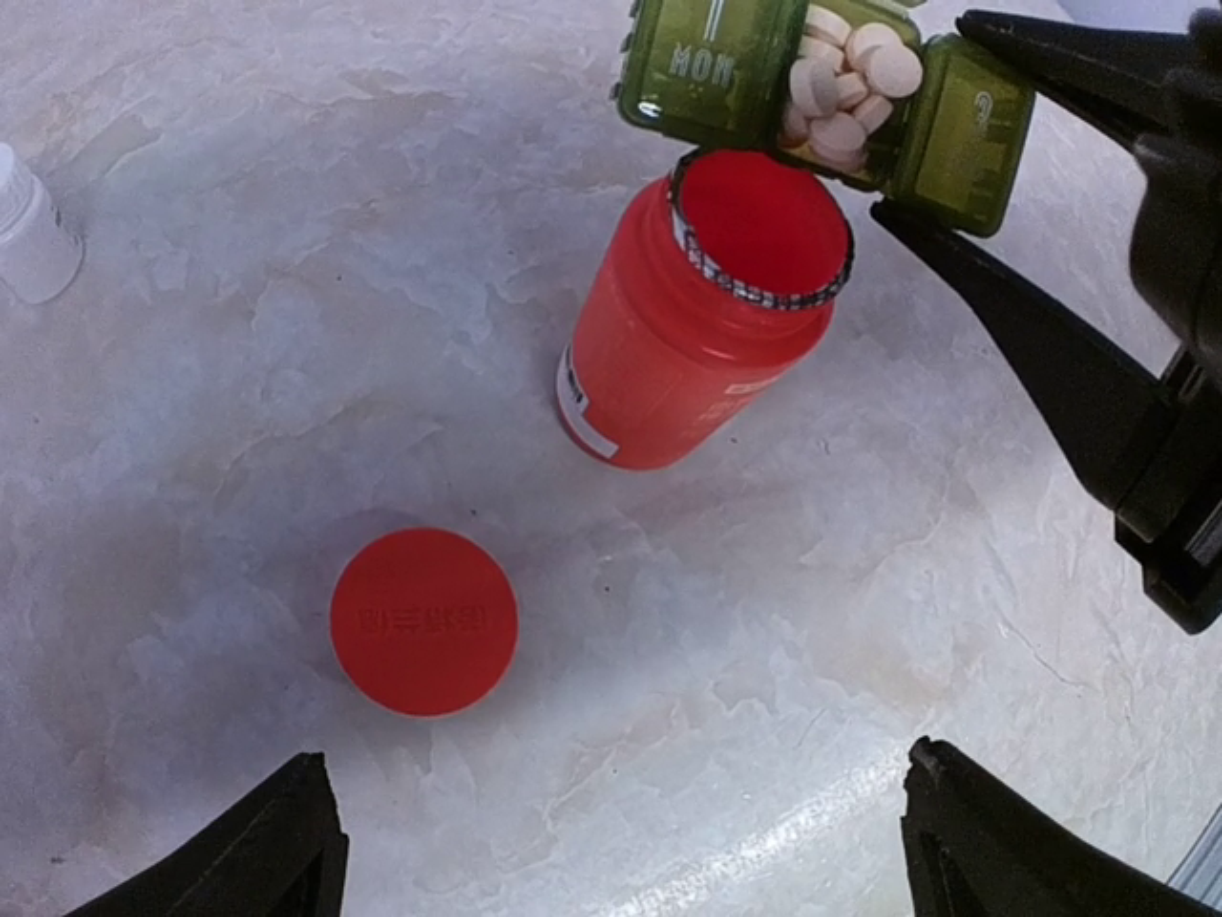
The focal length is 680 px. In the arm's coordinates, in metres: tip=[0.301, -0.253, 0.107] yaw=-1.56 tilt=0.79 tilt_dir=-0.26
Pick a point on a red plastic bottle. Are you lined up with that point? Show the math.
Red plastic bottle: pixel (728, 262)
Spot straight below the gripper: (531, 733)
Error right in the picture ≈ 0.023 m
Error up in the picture ≈ 0.094 m
Picture right, in the arm's axes = (cos(yaw), sin(yaw)) = (cos(-1.56), sin(-1.56)) = (0.011, -1.000)
Picture up, in the arm's axes = (-sin(yaw), cos(yaw)) = (1.000, 0.011)
Move = error right * picture right + error up * picture up = 0.023 * (0.011, -1.000) + 0.094 * (1.000, 0.011) = (0.094, -0.022) m
New position = tip + move = (0.301, -0.253) + (0.094, -0.022) = (0.395, -0.275) m
Length of the move = sqrt(0.094^2 + (-0.022)^2) = 0.097 m
Lined up (within 0.02 m)? 0.097 >= 0.02, so no
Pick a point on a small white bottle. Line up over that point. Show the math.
Small white bottle: pixel (41, 253)
Spot straight below the gripper: (531, 733)
Error right in the picture ≈ -0.178 m
Error up in the picture ≈ 0.139 m
Picture right, in the arm's axes = (cos(yaw), sin(yaw)) = (cos(-1.56), sin(-1.56)) = (0.011, -1.000)
Picture up, in the arm's axes = (-sin(yaw), cos(yaw)) = (1.000, 0.011)
Move = error right * picture right + error up * picture up = -0.178 * (0.011, -1.000) + 0.139 * (1.000, 0.011) = (0.137, 0.180) m
New position = tip + move = (0.301, -0.253) + (0.137, 0.180) = (0.438, -0.073) m
Length of the move = sqrt(0.137^2 + 0.180^2) = 0.226 m
Lined up to begin with (within 0.02 m)? 0.226 >= 0.02, so no
